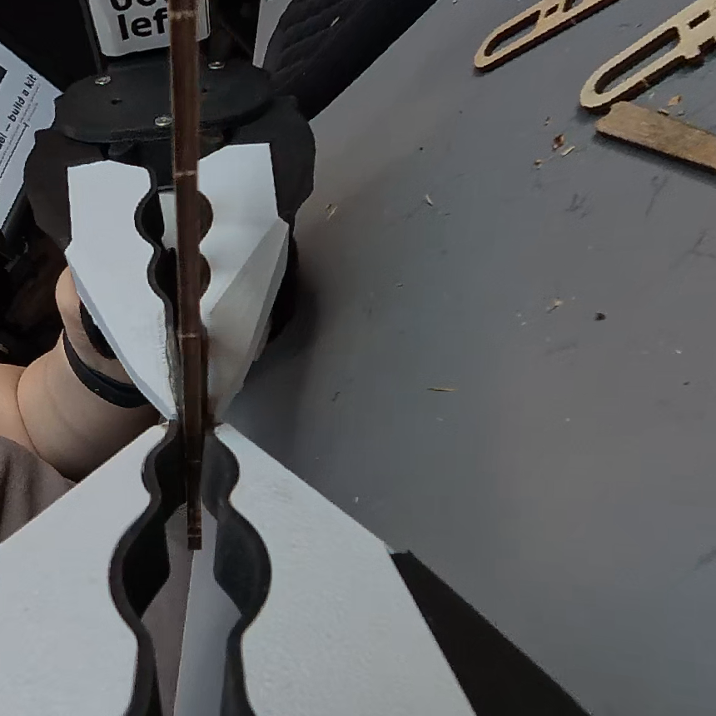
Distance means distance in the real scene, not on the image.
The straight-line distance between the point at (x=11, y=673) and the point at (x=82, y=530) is 1.1 inches.
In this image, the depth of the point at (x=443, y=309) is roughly 8.6 inches.
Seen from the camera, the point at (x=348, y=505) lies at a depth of 7.7 inches.
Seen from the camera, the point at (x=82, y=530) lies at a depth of 3.5 inches.
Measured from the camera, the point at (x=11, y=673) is 2.5 inches away.
